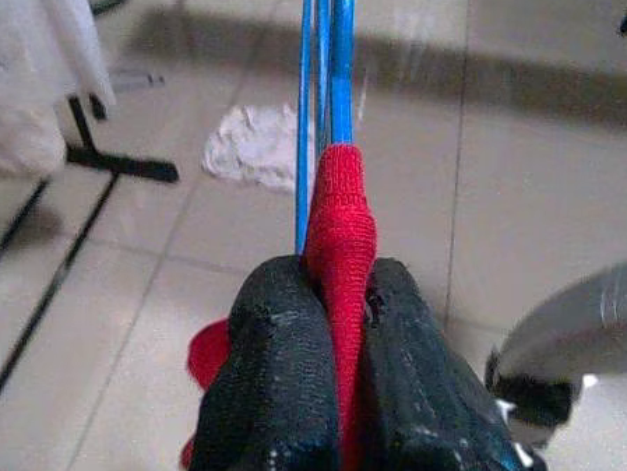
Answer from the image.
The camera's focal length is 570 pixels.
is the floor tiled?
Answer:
yes, it's tiled
Given the red cloth @ column 341, row 206 and the spot at pixel column 256, row 189, return the one closer to the camera.
Answer:
the red cloth @ column 341, row 206
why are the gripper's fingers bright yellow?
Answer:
they aren't yellow, the gripper's fingers are black.
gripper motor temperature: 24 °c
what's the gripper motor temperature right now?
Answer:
24 °c
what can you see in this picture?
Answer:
there's a black gripper holding a red knit item, some blue rods or tubes, crumpled white cloth, black metal legs and a tiled floor.
